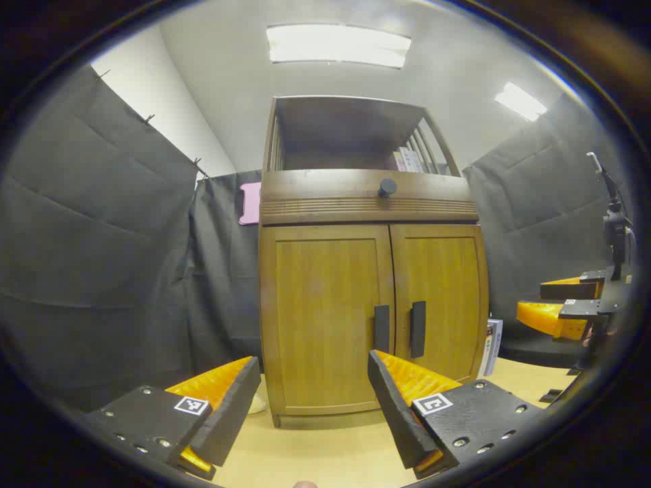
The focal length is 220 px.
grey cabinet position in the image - Grey cabinet not found
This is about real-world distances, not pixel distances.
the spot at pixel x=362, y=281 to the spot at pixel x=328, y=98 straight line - 30 inches
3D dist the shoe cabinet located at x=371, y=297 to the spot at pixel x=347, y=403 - 11 inches
